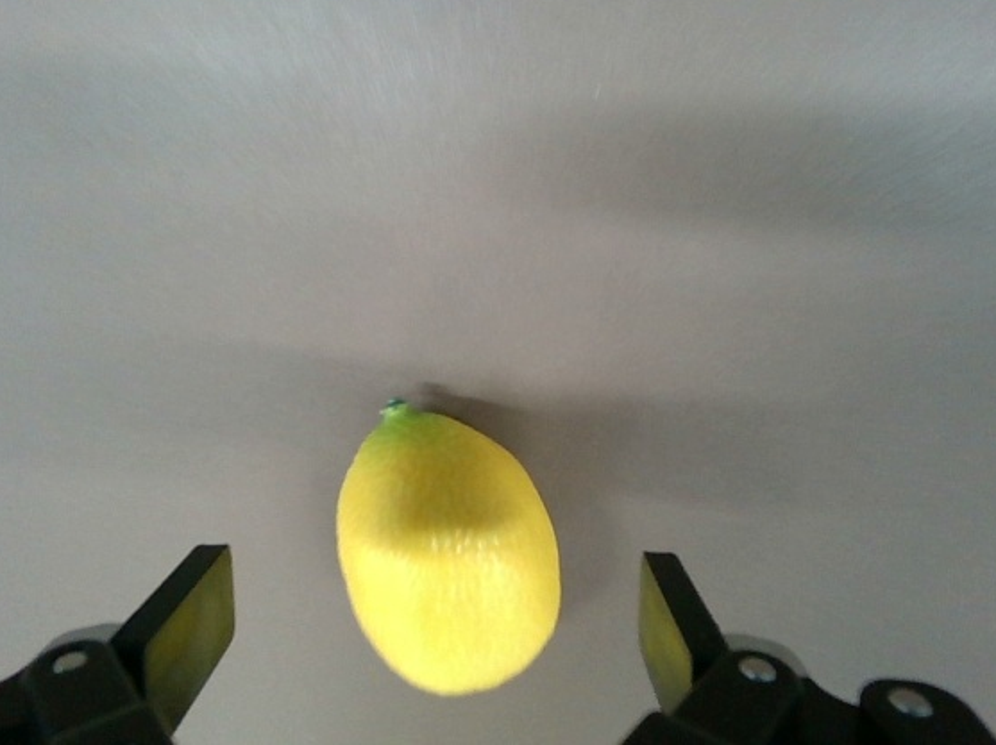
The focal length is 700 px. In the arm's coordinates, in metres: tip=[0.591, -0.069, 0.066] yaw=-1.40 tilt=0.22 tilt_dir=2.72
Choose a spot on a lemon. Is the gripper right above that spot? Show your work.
Lemon: at (449, 551)
Spot straight below the gripper: (447, 553)
Error right in the image ≈ 0.000 m
Error up in the image ≈ 0.001 m
Image right, in the arm's axes = (cos(yaw), sin(yaw)) = (cos(-1.40), sin(-1.40)) = (0.170, -0.985)
Image up, in the arm's axes = (-sin(yaw), cos(yaw)) = (0.985, 0.170)
Move = error right × image right + error up × image up = 0.000 × (0.170, -0.985) + 0.001 × (0.985, 0.170) = (0.001, 0.000) m
Target = tip + move = (0.591, -0.069) + (0.001, 0.000) = (0.592, -0.069) m
Length of the move = √(0.001² + 0.000²) = 0.001 m
Lined up (within 0.02 m)? 0.001 < 0.02, so yes
